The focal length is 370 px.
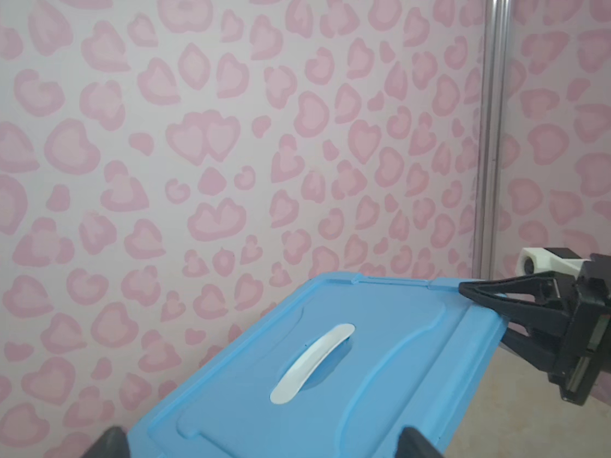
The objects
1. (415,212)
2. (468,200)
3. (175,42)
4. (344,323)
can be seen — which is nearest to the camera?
(344,323)

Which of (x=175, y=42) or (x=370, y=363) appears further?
(x=175, y=42)

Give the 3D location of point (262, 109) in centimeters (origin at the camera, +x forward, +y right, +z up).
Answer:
(61.5, -7.6, 18.7)

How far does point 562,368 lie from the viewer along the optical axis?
0.313m

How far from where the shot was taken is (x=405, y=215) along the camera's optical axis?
79.7cm

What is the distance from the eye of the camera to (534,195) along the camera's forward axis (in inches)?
31.69

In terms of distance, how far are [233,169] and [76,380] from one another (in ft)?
1.338

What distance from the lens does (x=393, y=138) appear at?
0.748 m

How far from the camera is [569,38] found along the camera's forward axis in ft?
2.321

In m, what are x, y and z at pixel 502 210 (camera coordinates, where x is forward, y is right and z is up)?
(0.866, 0.422, 0.035)

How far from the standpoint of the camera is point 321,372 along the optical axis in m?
0.316

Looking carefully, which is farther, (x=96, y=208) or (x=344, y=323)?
(x=96, y=208)

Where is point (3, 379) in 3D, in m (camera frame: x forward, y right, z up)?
(0.483, -0.450, -0.210)

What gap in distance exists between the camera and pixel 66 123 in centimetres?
47.7

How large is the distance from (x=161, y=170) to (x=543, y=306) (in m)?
0.496

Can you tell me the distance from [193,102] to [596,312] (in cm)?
52.6

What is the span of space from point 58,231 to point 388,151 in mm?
596

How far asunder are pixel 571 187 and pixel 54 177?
2.887ft

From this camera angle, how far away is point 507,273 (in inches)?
34.89

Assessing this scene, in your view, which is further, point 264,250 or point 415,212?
point 415,212

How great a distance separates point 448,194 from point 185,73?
58.8cm

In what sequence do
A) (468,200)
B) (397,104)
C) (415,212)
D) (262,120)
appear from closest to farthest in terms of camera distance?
(262,120) < (397,104) < (415,212) < (468,200)

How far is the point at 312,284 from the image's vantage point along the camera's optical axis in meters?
0.469
